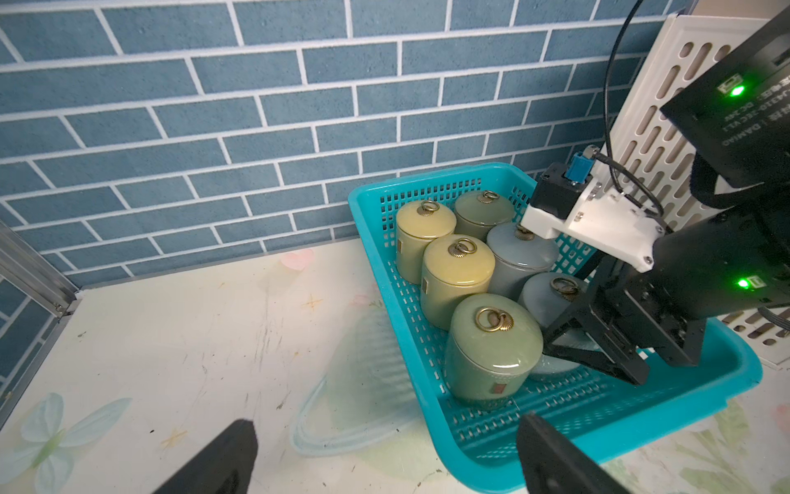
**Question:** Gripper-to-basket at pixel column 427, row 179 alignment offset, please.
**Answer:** right: 6.1 centimeters, up: 0.7 centimeters

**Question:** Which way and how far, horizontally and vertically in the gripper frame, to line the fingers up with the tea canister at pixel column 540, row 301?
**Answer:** right: 15.0 centimeters, down: 6.5 centimeters

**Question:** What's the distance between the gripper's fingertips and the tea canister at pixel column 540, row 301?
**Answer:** 23.0 centimeters

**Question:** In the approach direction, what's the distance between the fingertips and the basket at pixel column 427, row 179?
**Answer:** 35.6 centimeters

